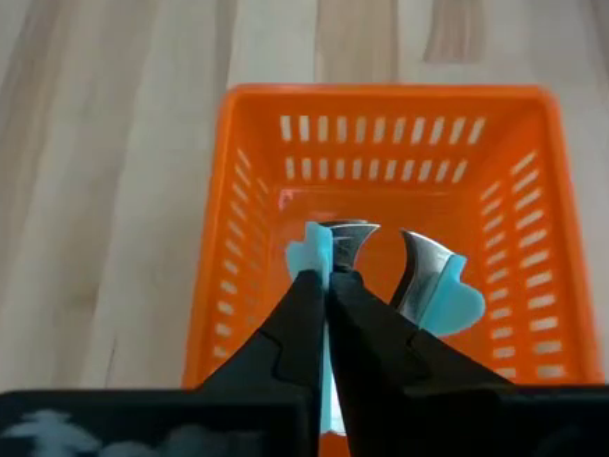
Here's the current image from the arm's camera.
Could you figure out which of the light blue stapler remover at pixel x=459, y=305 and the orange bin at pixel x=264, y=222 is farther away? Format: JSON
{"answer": "orange bin"}
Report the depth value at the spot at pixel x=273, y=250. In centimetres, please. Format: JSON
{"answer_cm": 19.5}
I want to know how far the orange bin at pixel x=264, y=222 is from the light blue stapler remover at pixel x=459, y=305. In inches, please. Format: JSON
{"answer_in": 3.3}
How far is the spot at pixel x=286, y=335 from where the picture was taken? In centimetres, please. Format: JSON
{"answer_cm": 7.3}
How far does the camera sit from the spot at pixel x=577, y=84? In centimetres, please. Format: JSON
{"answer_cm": 21.7}
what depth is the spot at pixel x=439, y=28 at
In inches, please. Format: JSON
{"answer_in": 9.2}
